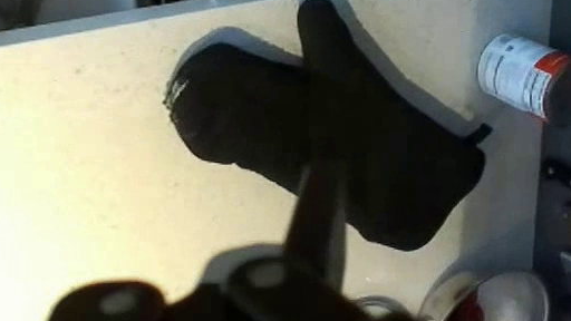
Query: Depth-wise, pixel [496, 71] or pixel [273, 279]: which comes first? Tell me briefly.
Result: Pixel [273, 279].
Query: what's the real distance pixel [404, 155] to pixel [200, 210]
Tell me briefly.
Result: About 8.1 inches apart.
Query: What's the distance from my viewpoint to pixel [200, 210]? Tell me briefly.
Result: 30.5 inches.
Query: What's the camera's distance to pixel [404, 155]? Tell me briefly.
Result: Its depth is about 32.2 inches.
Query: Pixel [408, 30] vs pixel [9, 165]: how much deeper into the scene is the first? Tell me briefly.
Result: About 5.5 inches further away.
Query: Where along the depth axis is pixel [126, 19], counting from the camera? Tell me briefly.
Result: It's roughly 26.8 inches from the lens.
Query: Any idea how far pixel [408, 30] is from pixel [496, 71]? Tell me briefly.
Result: About 4.5 inches.
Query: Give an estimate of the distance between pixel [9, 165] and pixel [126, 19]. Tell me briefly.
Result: I get 5.7 inches.
